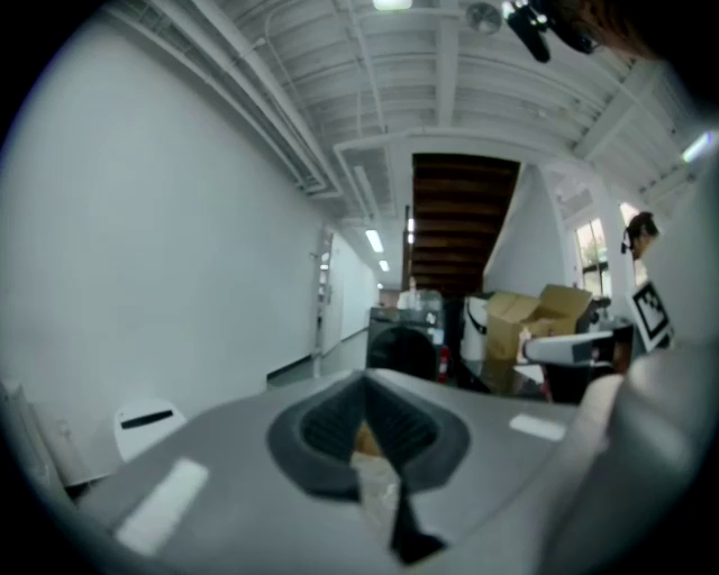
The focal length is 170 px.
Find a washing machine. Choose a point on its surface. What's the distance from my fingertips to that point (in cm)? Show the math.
Where the fingertips would meet: pixel (372, 366), depth ~ 11.0 cm
Washing machine: pixel (393, 341), depth ~ 137.5 cm
Forward = object depth - fingertip depth = 137.5 - 11.0 = 126.5 cm
Right of the fingertips ~ 27.0 cm
Down from the fingertips ~ 40.0 cm
Total distance = sqrt(forward**2 + right**2 + down**2) = sqrt(126.5**2 + 27.0**2 + 40.0**2) = 135.4 cm
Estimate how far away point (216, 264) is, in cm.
100.4
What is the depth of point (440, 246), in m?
2.286
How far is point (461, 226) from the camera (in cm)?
202.5
